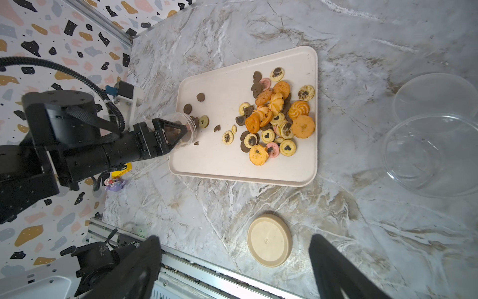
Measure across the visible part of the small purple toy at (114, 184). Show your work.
Physical size ≈ 5.8 cm
Endpoints: (105, 184), (123, 185)
Size in pixels = √((123 − 105)² + (185 − 184)²) = 18 px
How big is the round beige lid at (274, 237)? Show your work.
Physical size ≈ 8.4 cm
Endpoints: (250, 251), (288, 229)
Size in pixels = √((288 − 250)² + (251 − 229)²) = 44 px
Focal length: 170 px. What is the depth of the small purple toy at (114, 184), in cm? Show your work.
Distance from the camera = focal length × physical size ÷ size in pixels = 170 × 5.8 ÷ 18 = 54.8 cm
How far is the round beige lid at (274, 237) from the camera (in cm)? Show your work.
Distance from the camera = focal length × physical size ÷ size in pixels = 170 × 8.4 ÷ 44 = 32.5 cm
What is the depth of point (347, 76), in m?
0.308
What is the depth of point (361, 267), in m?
0.255
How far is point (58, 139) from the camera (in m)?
0.224
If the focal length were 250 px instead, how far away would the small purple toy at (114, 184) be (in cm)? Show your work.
Distance from the camera = focal length × physical size ÷ size in pixels = 250 × 5.8 ÷ 18 = 80.6 cm
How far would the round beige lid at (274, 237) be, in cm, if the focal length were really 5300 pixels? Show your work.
Distance from the camera = focal length × physical size ÷ size in pixels = 5300 × 8.4 ÷ 44 = 1011.8 cm
